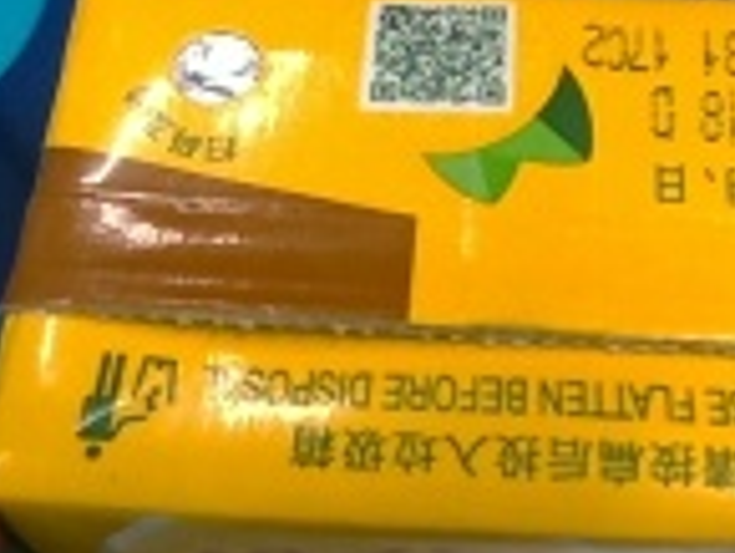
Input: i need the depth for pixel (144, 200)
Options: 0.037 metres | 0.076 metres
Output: 0.076 metres
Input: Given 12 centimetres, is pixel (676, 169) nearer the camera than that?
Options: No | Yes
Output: Yes
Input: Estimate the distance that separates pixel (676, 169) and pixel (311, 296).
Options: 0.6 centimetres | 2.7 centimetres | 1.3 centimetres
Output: 2.7 centimetres
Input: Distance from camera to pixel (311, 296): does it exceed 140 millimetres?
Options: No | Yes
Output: No
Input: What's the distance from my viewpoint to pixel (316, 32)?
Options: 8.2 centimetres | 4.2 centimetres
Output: 8.2 centimetres
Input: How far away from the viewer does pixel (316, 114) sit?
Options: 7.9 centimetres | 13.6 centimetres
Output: 7.9 centimetres
